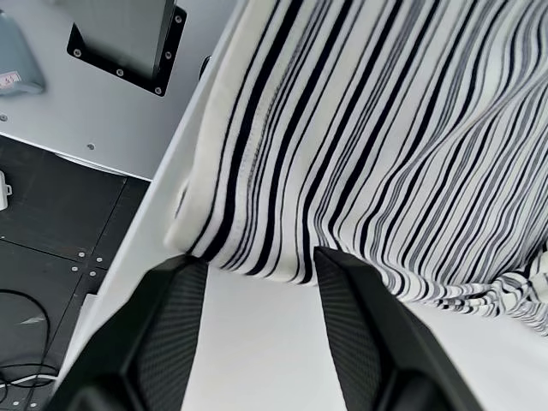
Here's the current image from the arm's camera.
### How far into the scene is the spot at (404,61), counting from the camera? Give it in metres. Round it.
Approximately 0.10 metres.

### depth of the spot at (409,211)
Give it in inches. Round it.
Approximately 5 inches.

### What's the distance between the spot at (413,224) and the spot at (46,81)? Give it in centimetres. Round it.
Approximately 54 centimetres.

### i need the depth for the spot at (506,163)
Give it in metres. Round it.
Approximately 0.14 metres.

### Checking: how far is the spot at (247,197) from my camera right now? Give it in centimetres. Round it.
Approximately 10 centimetres.

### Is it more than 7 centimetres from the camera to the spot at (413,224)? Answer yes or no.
Yes.

